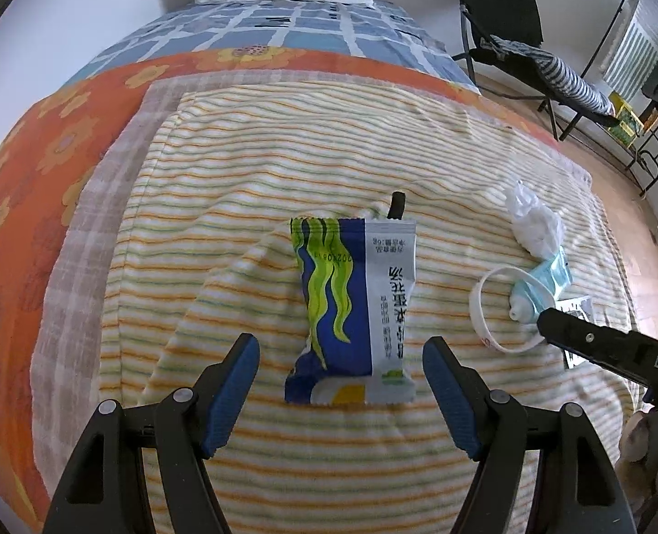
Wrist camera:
### Please determine how far apart the spot at (287, 98) and the spot at (376, 362) are. I need it in cm. A rough figure will do. Digits only.
23

### Quick check: how far is the spot at (513, 383) from the spot at (142, 126)? I need it in cm. A rough figure will do. Digits only.
37

### How far off is the spot at (369, 449) from the spot at (572, 256)? I need it in cm. A rough figure will do. Digits only.
27

### Ranking the spot at (577, 292) and the spot at (513, 383) by distance from the camera, which comes out farther?
spot at (577, 292)

### What's the camera depth reading for the spot at (287, 98)? I need it in cm. A rough figure will do. Digits only.
22

### How much distance separates the camera from the spot at (572, 256)? I need it in cm. A rough figure will do. Digits only.
21

### Of the spot at (369, 449) and the spot at (142, 126), which has the smaller depth?
spot at (369, 449)

